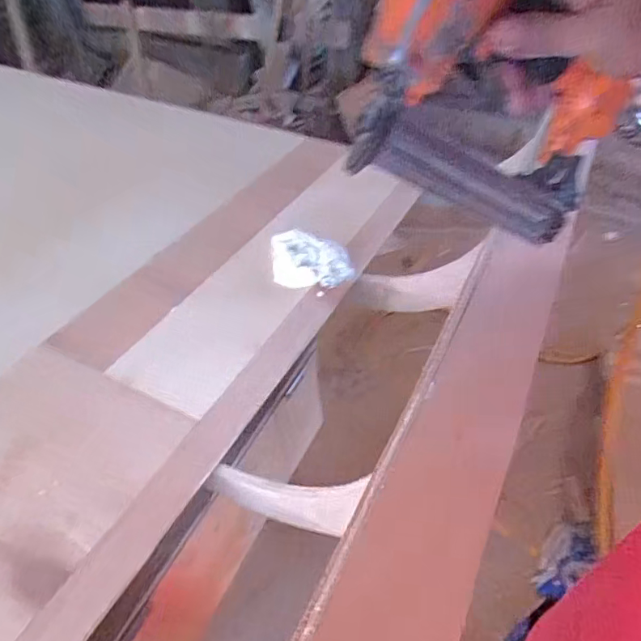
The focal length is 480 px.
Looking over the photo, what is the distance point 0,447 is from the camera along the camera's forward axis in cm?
56.6

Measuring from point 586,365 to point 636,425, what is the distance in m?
0.25

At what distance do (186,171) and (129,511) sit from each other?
3.812ft

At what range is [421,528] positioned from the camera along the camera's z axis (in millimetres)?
279

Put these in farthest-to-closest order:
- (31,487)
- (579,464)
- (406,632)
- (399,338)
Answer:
(399,338), (579,464), (31,487), (406,632)

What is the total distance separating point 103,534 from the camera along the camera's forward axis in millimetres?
491

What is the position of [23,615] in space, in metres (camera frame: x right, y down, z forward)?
(-0.274, 0.272, 0.440)

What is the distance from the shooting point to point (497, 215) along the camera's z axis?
386mm

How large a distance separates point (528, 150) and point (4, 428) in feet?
2.12

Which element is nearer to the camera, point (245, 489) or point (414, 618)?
point (414, 618)

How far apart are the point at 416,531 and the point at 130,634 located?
16.24 inches

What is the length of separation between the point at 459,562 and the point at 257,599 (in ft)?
3.40

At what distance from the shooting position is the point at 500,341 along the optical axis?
0.37 m

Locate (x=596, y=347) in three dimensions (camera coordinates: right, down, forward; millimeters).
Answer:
(1060, 104, 1834)

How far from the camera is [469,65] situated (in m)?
0.30

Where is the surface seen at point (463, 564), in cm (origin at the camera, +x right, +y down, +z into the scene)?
(8.1, 13.8, 27.0)

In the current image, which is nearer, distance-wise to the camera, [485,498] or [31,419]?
[485,498]

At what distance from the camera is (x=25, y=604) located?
0.45 m

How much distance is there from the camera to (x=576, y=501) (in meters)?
1.45

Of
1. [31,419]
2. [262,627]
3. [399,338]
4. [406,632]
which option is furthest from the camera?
[399,338]

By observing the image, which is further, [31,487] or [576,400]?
[576,400]

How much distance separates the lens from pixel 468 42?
28.9 cm

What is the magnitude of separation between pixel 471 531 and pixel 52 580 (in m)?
0.41
